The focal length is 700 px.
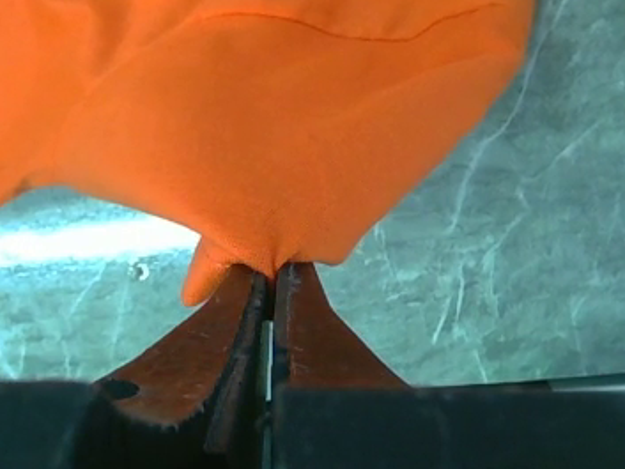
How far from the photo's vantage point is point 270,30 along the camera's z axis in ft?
0.90

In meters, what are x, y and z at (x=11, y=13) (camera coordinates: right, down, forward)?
(-0.138, -0.101, 0.308)

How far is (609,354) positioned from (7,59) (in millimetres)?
315

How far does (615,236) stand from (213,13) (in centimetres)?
20.6

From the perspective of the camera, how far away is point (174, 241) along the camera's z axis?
335 mm

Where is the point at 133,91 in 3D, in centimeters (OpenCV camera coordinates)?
(-7.2, -5.8, 27.6)

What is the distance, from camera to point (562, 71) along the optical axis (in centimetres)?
30.3

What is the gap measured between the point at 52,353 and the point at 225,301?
0.28 meters

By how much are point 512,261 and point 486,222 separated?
23mm

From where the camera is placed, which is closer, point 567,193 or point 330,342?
point 330,342

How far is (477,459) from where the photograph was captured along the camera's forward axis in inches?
1.28

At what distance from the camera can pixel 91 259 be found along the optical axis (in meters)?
0.34

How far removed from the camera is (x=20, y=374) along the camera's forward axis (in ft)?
1.17

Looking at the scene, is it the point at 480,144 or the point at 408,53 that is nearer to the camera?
the point at 408,53

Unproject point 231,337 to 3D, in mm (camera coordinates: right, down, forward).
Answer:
(-11, 14, 95)

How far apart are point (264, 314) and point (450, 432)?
7.5cm

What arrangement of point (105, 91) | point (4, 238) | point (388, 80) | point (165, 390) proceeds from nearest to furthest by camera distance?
point (165, 390)
point (388, 80)
point (105, 91)
point (4, 238)

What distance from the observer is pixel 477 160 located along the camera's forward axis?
1.035 feet

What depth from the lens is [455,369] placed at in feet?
1.12

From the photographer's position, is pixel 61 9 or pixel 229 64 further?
pixel 61 9

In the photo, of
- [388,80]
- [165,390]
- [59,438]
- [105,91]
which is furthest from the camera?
[105,91]

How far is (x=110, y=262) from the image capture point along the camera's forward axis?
339mm

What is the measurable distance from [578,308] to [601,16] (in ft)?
0.44
